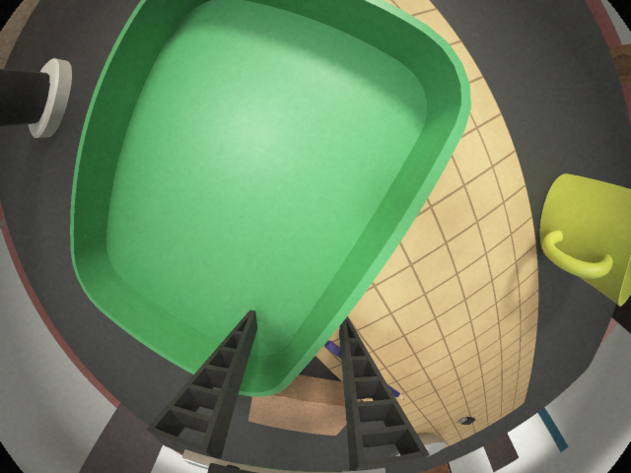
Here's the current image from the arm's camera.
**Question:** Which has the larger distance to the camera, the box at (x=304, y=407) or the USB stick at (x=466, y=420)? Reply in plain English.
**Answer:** Of the box at (x=304, y=407) and the USB stick at (x=466, y=420), the camera is farther from the USB stick.

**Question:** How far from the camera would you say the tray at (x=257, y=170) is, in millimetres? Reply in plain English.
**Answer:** Along the camera's viewing axis, the tray at (x=257, y=170) is 131 millimetres out.

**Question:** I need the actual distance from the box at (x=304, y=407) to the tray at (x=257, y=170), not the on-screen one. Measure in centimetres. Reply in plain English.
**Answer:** Taking depth into account, the box at (x=304, y=407) and the tray at (x=257, y=170) are 19.0 centimetres apart.

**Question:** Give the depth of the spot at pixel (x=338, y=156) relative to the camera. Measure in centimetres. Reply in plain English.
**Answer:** The spot at pixel (x=338, y=156) appears at a camera distance of 12.7 centimetres.

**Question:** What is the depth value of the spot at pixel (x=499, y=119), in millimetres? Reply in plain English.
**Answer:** The depth of the spot at pixel (x=499, y=119) is 114 millimetres.

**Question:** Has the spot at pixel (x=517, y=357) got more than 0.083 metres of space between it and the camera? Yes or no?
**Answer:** Yes.

